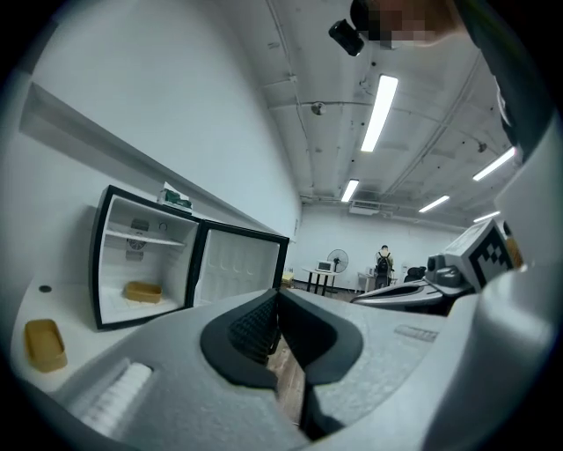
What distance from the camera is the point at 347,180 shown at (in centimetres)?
344.6

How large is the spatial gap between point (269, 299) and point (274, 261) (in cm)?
52.4

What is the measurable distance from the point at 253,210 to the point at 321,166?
2373mm

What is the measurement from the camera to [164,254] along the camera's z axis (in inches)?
22.75

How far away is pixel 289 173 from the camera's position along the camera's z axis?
2955mm

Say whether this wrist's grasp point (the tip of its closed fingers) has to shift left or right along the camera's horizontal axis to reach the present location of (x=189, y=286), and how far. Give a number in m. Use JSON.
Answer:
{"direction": "left", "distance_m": 0.424}

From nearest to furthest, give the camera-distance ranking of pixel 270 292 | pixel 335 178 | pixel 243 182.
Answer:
pixel 270 292 < pixel 243 182 < pixel 335 178

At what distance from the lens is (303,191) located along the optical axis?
164.33 inches

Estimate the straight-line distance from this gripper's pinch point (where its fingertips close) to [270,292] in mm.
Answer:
19

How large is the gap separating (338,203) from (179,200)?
5.037 m

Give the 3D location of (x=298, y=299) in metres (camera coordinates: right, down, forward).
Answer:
(0.013, 0.054, 0.086)

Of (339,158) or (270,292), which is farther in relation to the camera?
(339,158)

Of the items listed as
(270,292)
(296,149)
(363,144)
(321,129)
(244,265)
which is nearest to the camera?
(270,292)

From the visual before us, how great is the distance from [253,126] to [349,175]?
9.520ft

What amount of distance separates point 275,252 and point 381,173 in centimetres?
374.2

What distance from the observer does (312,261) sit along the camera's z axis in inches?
176.13

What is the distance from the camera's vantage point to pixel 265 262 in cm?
59.7

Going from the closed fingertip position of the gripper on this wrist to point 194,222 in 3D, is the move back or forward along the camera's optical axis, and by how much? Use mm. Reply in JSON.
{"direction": "forward", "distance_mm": 444}

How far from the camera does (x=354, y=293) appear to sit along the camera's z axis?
3731 mm

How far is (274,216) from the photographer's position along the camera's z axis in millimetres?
2325

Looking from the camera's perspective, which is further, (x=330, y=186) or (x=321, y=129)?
(x=330, y=186)

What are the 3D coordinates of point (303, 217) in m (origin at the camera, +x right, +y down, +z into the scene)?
(0.858, -0.246, 4.969)

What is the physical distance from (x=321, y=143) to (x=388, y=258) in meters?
3.094

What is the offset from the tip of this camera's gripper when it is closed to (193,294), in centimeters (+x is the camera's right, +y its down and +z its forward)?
(-39.9, 26.9, 38.7)

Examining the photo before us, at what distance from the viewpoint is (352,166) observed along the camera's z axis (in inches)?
114.22

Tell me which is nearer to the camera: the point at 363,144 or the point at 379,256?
the point at 363,144

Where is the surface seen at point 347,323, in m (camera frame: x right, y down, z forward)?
(0.034, 0.051, 0.054)
